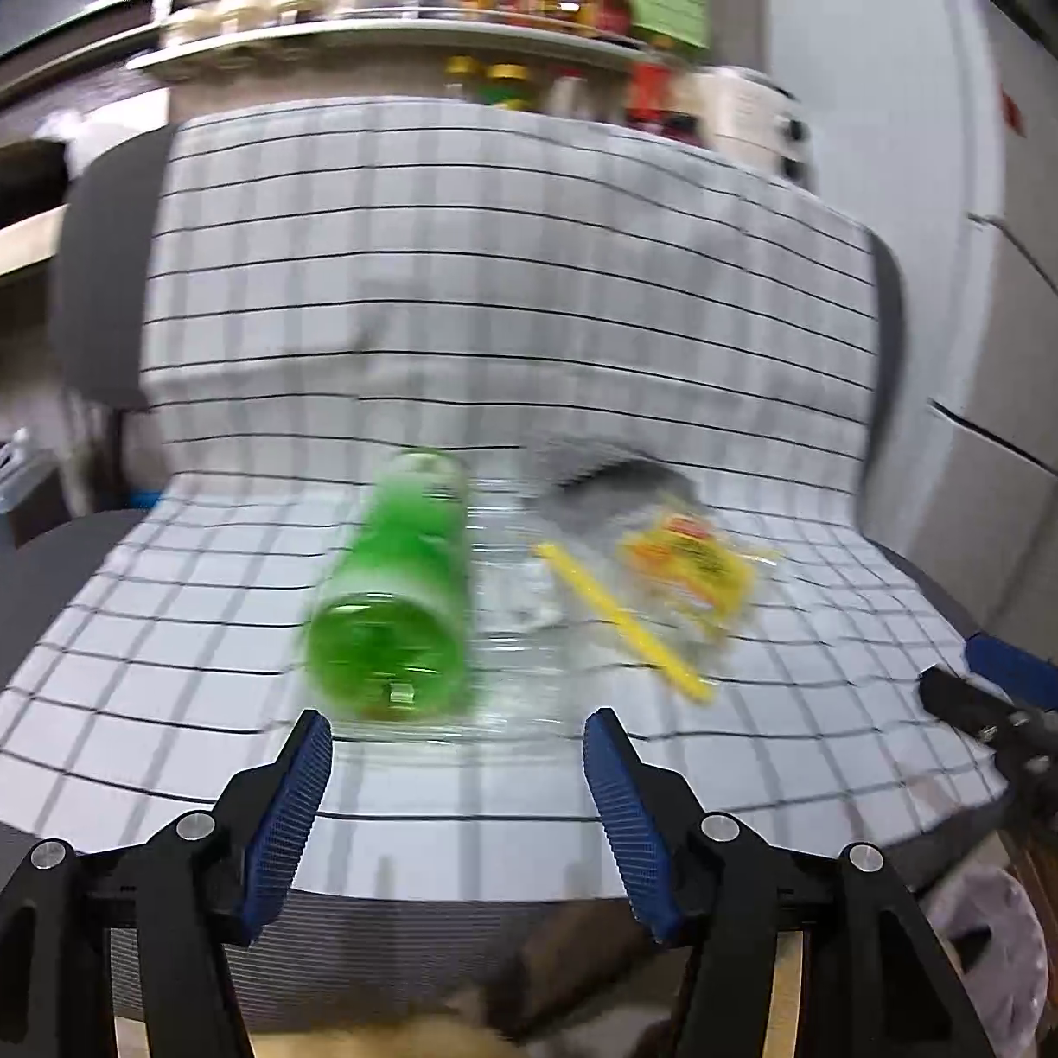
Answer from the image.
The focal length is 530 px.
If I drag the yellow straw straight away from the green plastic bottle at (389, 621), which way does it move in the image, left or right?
right
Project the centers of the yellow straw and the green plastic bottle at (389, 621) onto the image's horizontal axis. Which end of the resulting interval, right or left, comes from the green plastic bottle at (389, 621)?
left
